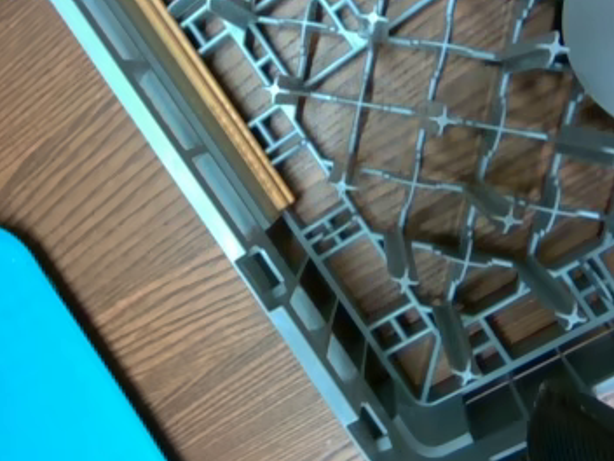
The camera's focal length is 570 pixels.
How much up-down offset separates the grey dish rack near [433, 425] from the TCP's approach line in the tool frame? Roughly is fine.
Down: 179 millimetres.
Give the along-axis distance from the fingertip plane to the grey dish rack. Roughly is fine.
170 millimetres.
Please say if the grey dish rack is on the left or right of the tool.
Right.
